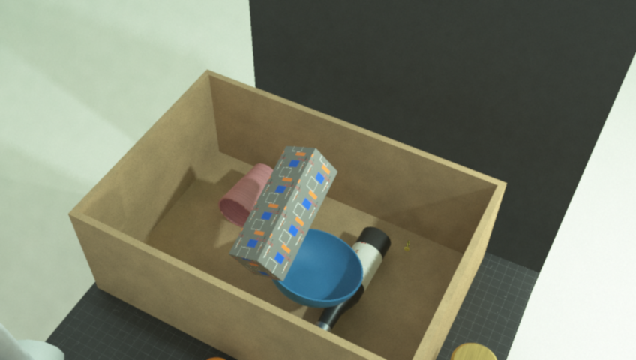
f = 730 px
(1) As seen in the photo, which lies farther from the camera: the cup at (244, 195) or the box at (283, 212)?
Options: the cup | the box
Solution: the cup
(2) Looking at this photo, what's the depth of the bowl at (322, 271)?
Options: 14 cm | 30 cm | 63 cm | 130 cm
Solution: 130 cm
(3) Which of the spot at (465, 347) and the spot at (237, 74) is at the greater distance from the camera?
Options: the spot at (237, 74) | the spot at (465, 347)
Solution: the spot at (237, 74)
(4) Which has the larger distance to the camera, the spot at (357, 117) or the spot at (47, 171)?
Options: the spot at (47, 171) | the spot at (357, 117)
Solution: the spot at (47, 171)
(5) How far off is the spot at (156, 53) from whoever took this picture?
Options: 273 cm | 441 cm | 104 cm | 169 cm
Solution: 273 cm
